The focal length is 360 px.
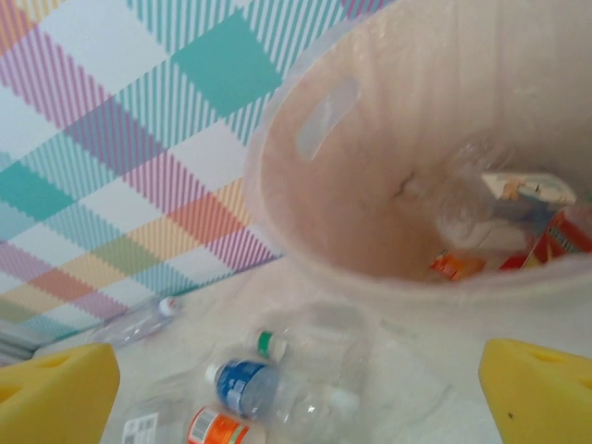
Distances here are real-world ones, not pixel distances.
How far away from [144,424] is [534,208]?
522mm

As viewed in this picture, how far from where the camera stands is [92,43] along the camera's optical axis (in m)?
0.362

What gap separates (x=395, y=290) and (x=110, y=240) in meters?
0.562

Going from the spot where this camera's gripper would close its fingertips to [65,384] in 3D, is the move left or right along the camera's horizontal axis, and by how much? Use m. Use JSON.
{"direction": "left", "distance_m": 0.048}

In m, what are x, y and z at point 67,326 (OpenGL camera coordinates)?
(-0.499, -0.231, -0.803)

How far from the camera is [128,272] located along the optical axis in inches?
25.97

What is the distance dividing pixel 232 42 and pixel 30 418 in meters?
0.375

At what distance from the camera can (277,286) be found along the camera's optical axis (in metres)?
0.579

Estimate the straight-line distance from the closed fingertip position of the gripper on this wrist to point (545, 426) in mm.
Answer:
53

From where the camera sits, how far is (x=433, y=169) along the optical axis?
36.2cm

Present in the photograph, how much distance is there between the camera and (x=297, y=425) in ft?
1.427

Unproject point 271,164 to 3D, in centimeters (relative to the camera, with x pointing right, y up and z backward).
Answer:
(-1.4, 4.2, -25.7)

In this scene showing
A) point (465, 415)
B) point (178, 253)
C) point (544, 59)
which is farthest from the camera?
point (178, 253)

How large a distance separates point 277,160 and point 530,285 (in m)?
0.182

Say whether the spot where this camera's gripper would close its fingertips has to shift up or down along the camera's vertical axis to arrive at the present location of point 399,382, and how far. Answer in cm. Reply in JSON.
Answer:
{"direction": "down", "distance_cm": 14.5}

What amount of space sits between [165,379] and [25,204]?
1.116 feet

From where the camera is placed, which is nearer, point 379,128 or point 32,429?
point 32,429

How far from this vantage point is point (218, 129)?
445 mm

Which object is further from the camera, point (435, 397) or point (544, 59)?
point (435, 397)

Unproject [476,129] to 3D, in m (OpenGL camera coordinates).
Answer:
(0.177, 0.089, -0.344)

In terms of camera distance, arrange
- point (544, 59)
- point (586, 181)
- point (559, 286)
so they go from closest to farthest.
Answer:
point (559, 286) < point (544, 59) < point (586, 181)

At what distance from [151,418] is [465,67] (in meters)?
0.551

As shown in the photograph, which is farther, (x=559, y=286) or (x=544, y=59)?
(x=544, y=59)

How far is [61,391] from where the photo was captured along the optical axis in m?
0.073

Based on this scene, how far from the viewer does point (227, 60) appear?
38.2cm

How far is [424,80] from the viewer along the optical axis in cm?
32.1

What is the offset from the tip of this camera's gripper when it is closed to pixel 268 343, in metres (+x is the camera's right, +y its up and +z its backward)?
(-0.031, -0.120, -0.376)
